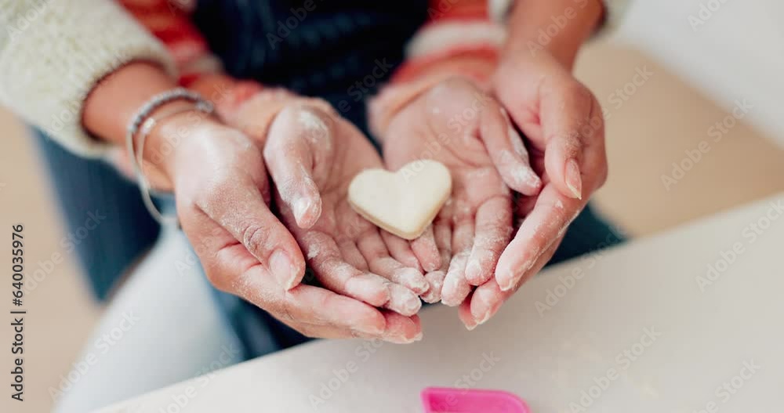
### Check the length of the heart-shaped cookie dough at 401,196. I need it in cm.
4.7

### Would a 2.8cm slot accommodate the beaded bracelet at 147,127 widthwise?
no

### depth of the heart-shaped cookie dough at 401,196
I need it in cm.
43.2

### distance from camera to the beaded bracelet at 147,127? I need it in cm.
45.9

